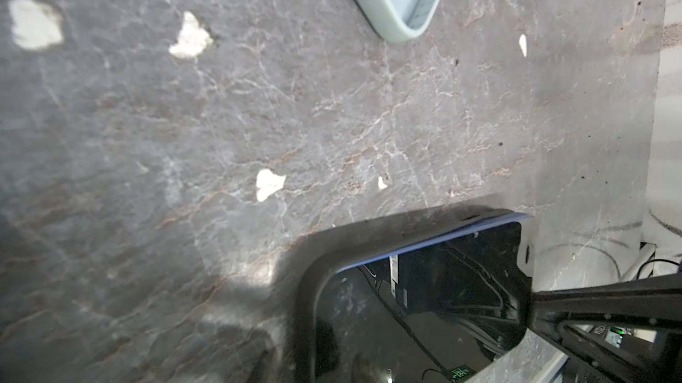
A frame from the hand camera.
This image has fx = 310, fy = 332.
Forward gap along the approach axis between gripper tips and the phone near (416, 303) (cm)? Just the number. 2.6
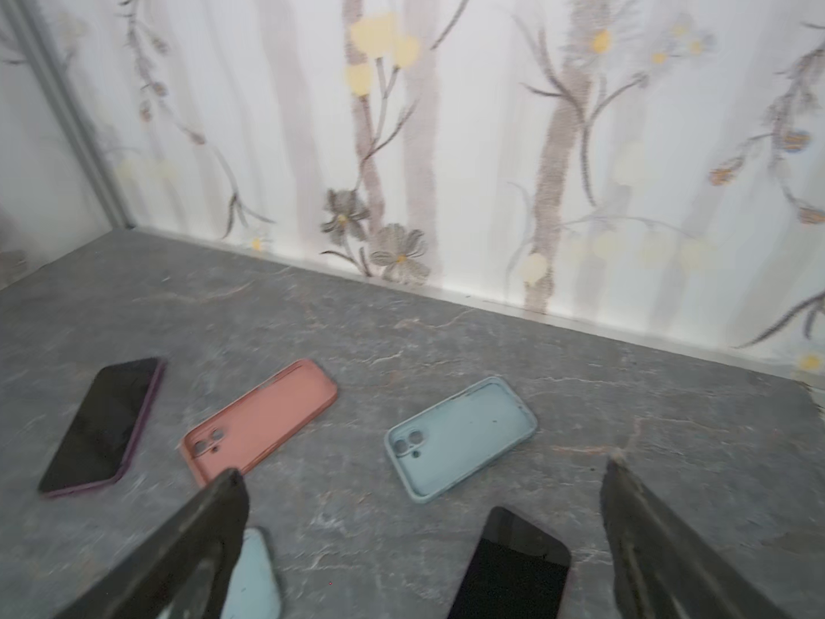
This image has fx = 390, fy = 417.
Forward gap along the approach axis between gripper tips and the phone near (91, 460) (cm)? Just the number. 20.1
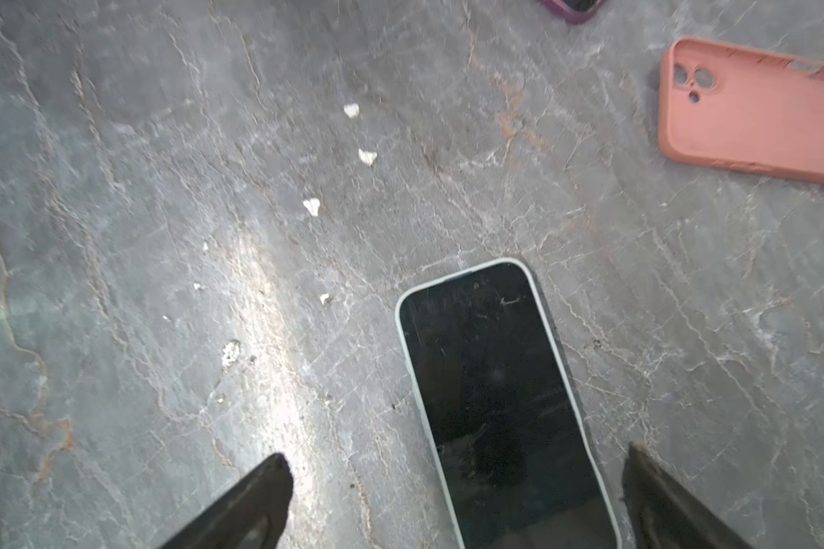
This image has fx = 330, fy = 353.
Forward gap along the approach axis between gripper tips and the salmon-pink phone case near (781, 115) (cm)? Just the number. 17.5
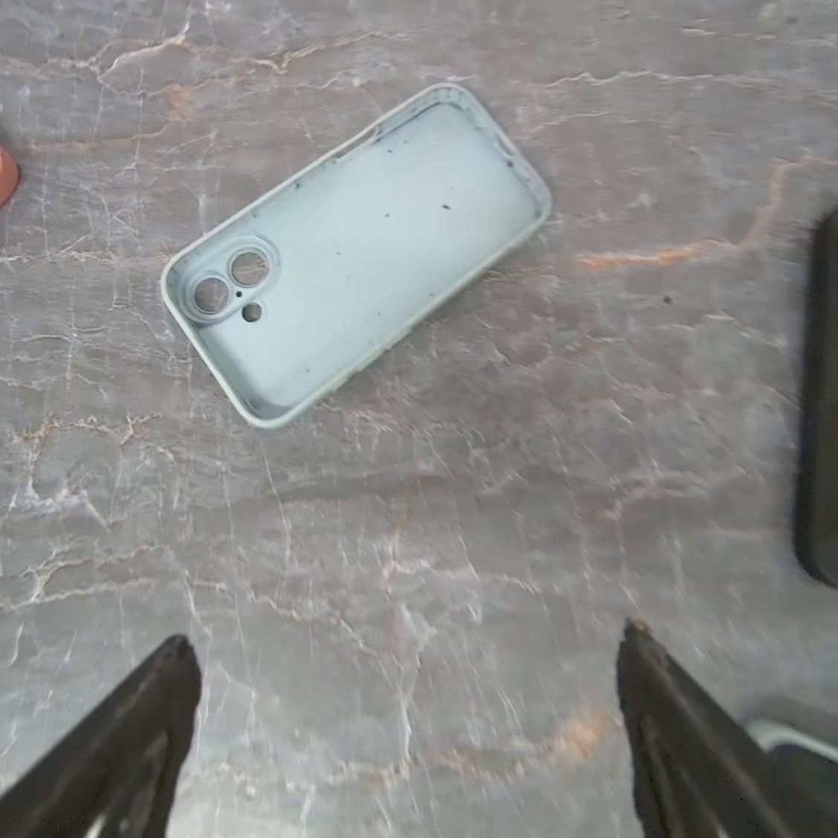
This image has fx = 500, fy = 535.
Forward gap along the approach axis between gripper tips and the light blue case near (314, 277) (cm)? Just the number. 13.9
